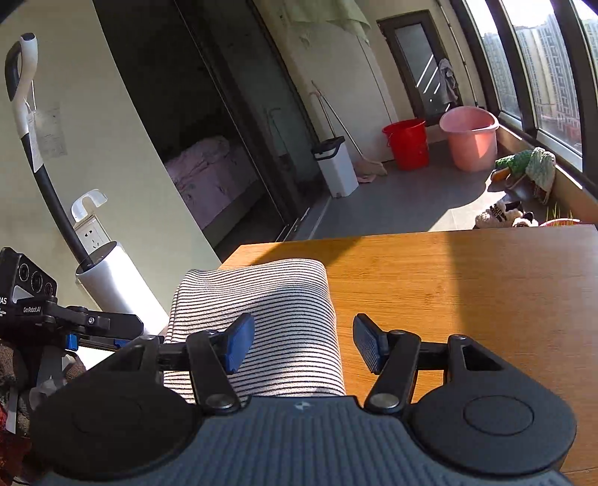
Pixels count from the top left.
* **pixel (495, 145) z-depth:** 1.38 m
* **the wooden table at (467, 283) z-depth:** 0.24 m
* **pixel (166, 36) z-depth:** 1.19 m
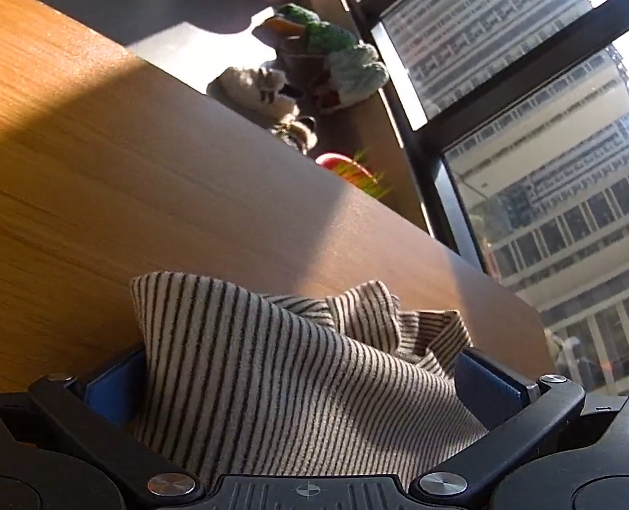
* **pixel (169, 318) z-depth:** 0.13 m
* **pixel (308, 283) z-depth:** 0.23 m
* **pixel (312, 185) z-depth:** 0.27 m
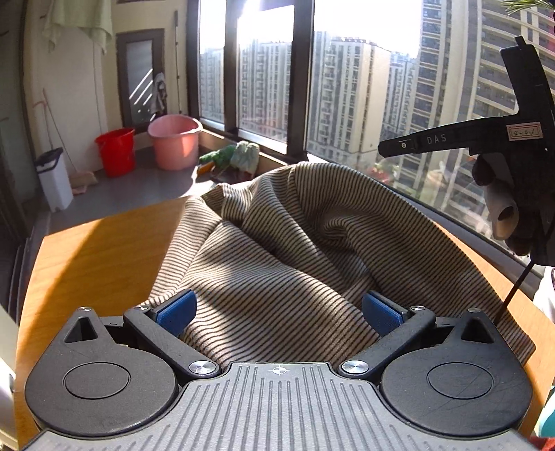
* **the wooden table at (87, 250) z-depth:** 0.28 m
* **pixel (333, 106) z-depth:** 1.15 m
* **pixel (104, 205) z-depth:** 1.38 m
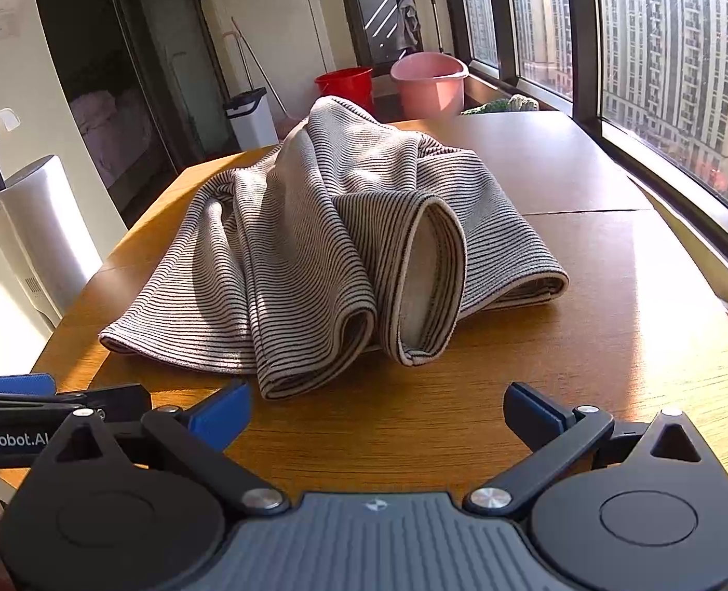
* **the garment at (320, 233) z-depth:** 0.23 m
* **pixel (385, 376) z-depth:** 0.21 m
* **pixel (440, 292) z-depth:** 0.20 m
